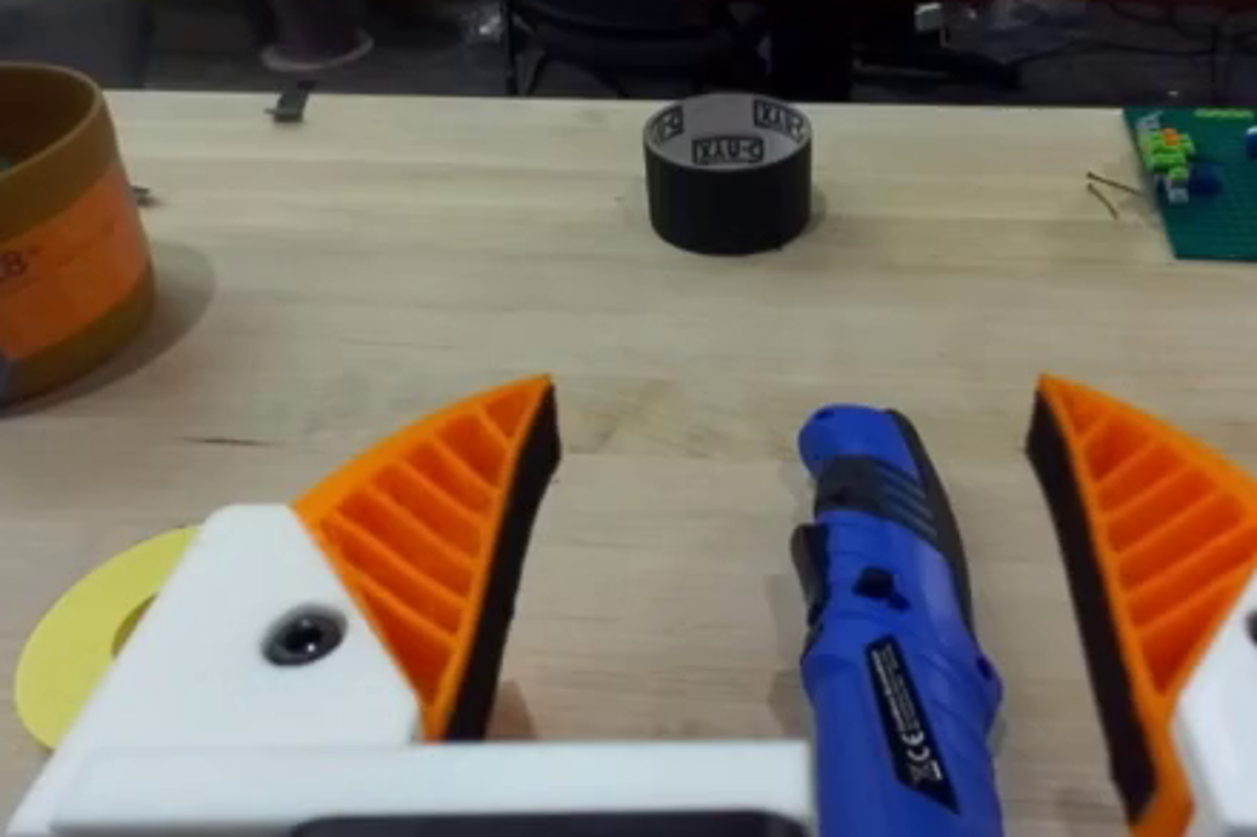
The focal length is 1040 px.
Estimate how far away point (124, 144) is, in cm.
61.4
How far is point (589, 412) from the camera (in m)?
0.429
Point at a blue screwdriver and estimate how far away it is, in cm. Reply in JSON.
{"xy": [884, 615], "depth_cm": 29.9}
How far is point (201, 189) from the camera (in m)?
0.571
